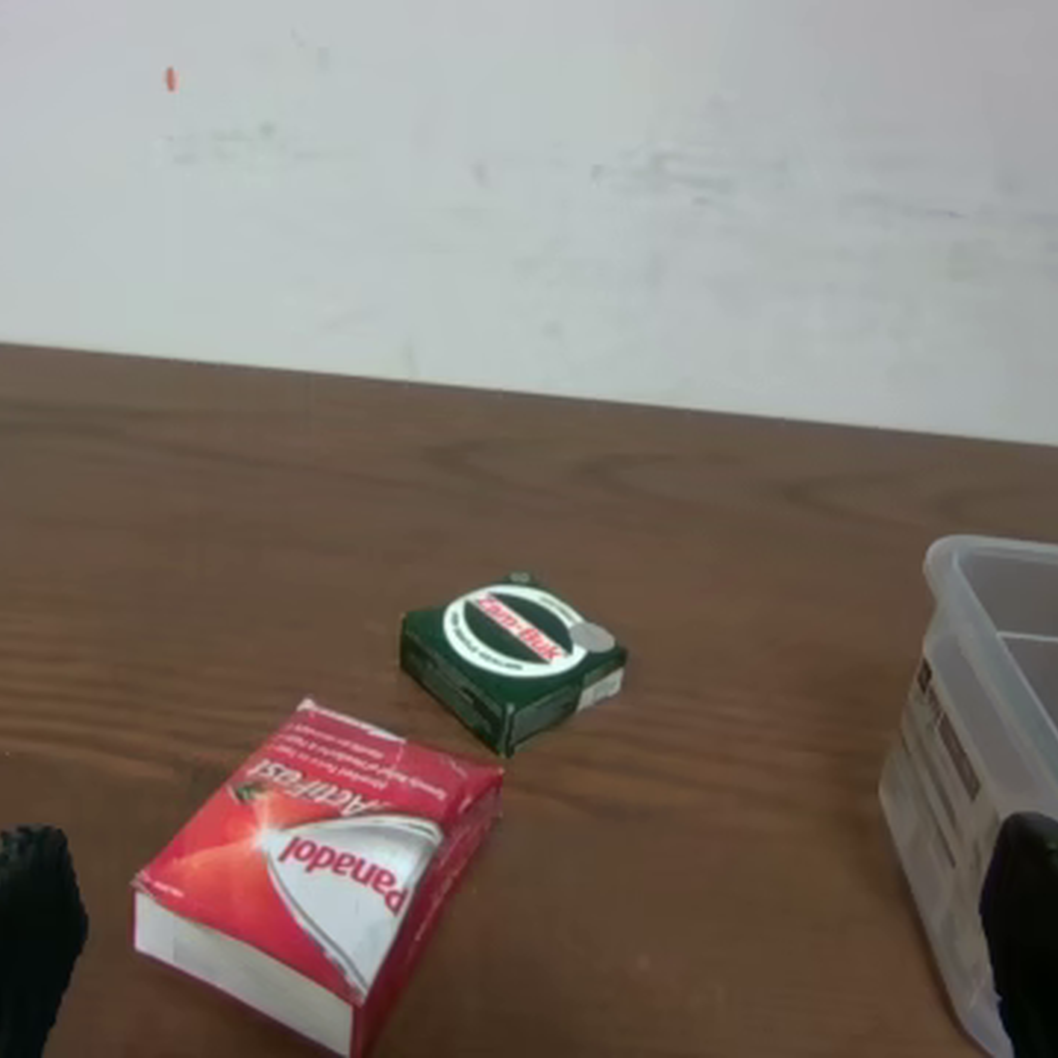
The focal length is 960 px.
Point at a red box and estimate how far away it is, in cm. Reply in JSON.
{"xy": [298, 886], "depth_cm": 24.6}
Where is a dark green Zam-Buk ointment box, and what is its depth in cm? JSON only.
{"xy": [512, 659], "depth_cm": 34.7}
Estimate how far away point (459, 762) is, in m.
0.29
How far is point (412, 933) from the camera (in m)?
0.26
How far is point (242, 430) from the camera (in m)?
0.55
